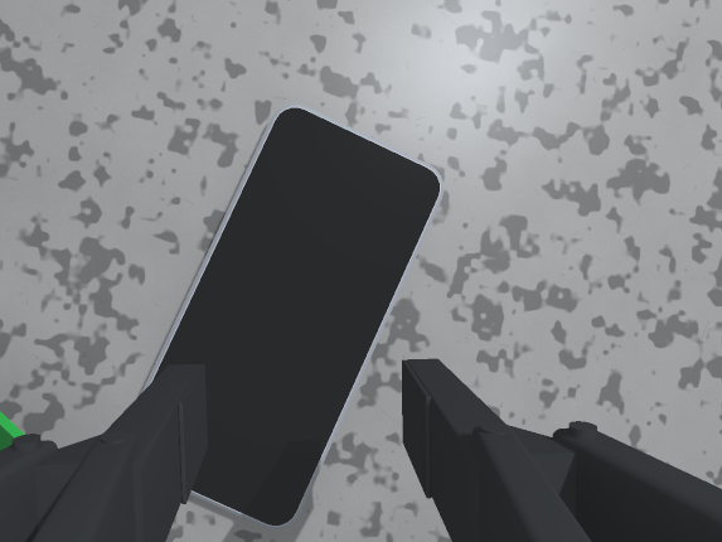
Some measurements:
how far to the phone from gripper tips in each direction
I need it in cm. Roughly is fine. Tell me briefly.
Estimate: 0cm left, 2cm up and 6cm forward.

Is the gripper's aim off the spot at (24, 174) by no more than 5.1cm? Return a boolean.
false

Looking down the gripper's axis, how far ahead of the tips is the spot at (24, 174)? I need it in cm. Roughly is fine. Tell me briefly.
7cm.

